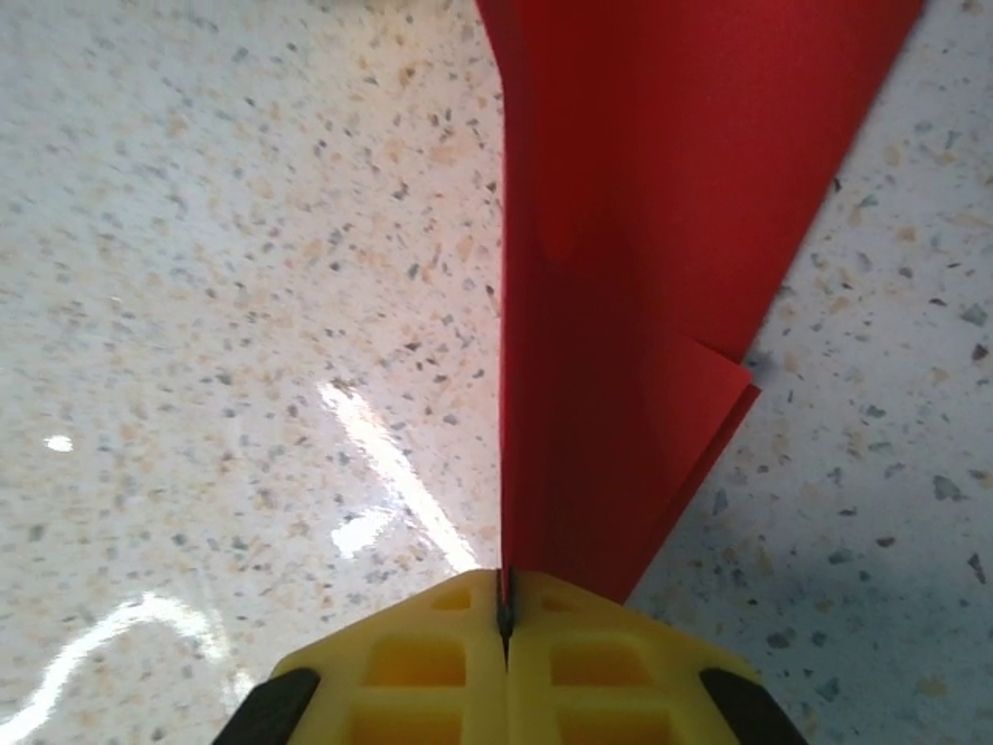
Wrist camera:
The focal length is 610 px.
- vertical aim offset for the red sheet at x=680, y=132, gripper frame: 64 mm up
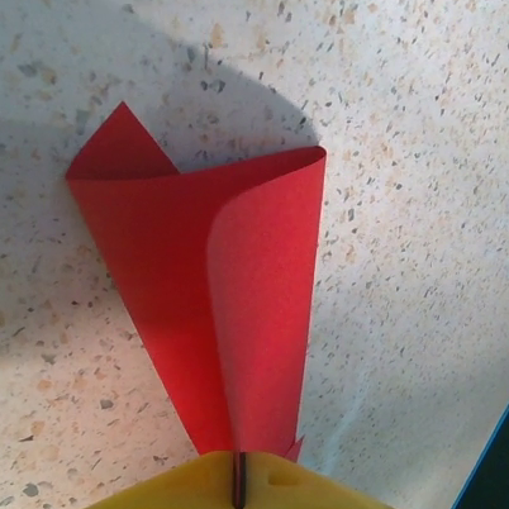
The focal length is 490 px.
- vertical aim offset for the red paper sheet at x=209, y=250, gripper frame: 34 mm up
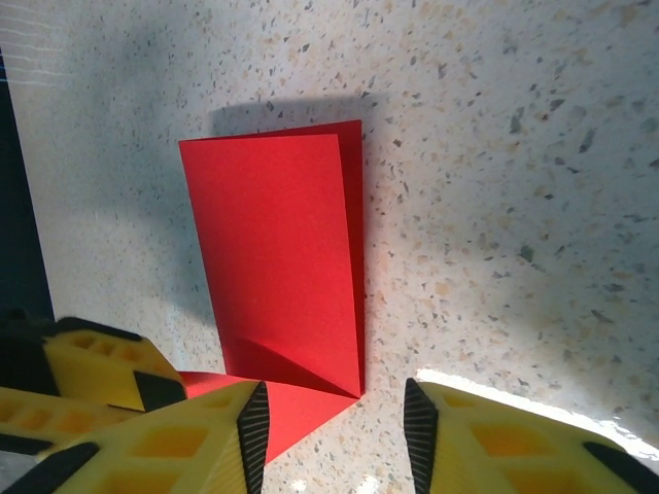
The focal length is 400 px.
- vertical aim offset for the layered red paper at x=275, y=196, gripper frame: 21 mm up
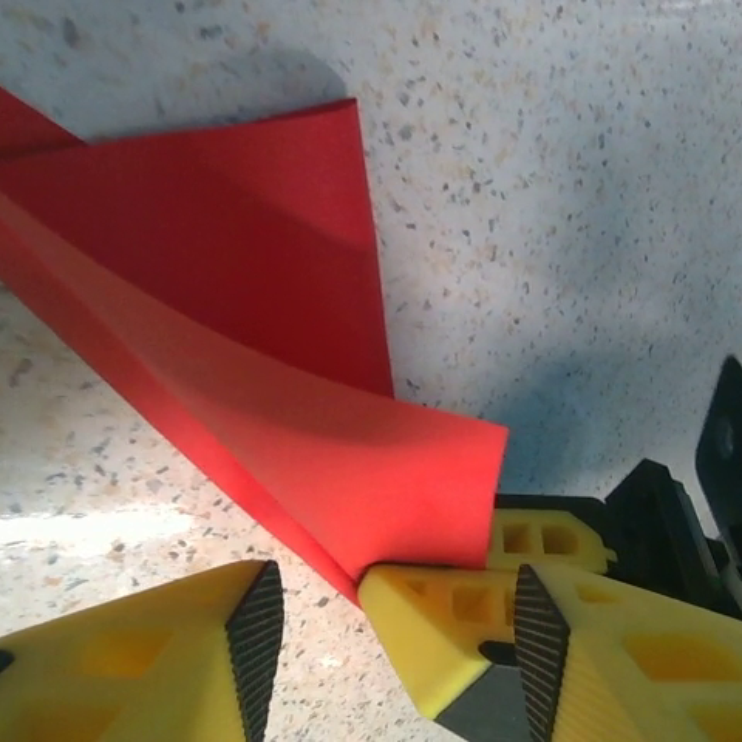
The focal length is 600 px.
- vertical aim offset for the red paper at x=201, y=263, gripper frame: 40 mm up
